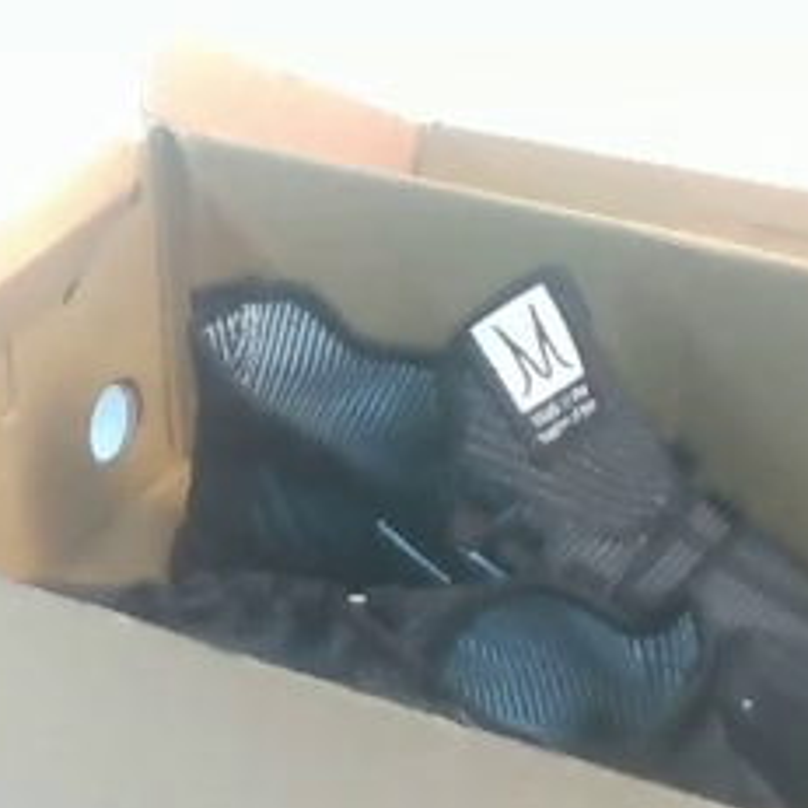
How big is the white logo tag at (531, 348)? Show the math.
Actual span ≈ 2.7 cm
Opposite edges: (506, 305), (557, 393)
Apparent span = sqrt((557 - 506)^2 + (393 - 305)^2) = 102 px
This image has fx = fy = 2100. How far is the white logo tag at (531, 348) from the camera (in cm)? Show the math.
Distance = focal length * actual span / apparent span = 2100 * 2.7 / 102 = 55.6 cm
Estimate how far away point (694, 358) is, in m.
0.615
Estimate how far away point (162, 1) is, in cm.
87.8
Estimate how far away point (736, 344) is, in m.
0.606
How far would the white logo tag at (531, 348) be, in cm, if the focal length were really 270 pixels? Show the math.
Distance = focal length * actual span / apparent span = 270 * 2.7 / 102 = 7.1 cm
